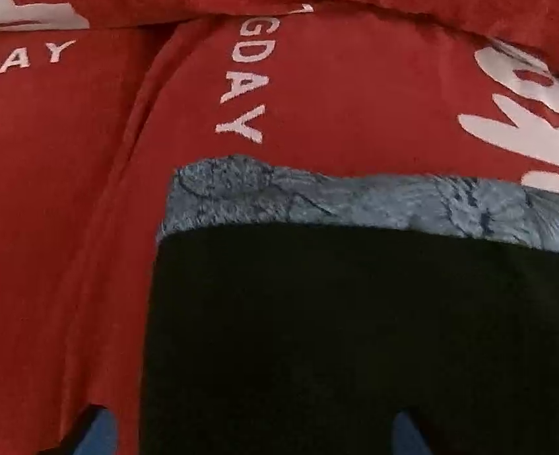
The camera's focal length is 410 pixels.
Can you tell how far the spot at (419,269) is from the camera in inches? 6.4
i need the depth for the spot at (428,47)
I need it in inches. 11.9
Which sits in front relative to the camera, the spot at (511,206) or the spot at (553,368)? spot at (553,368)
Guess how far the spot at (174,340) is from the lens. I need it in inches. 6.1
